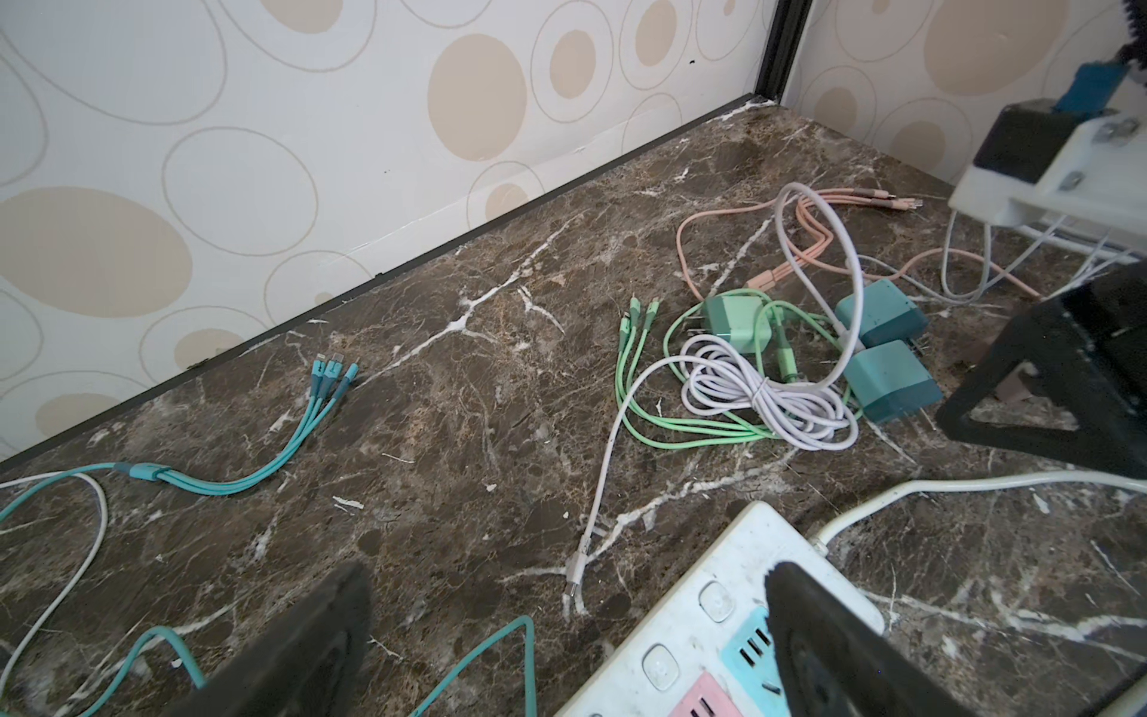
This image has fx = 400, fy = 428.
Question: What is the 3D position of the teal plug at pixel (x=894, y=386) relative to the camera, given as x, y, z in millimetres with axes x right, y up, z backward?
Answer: (220, -18, -270)

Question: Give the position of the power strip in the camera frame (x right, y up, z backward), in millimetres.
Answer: (63, -140, -198)

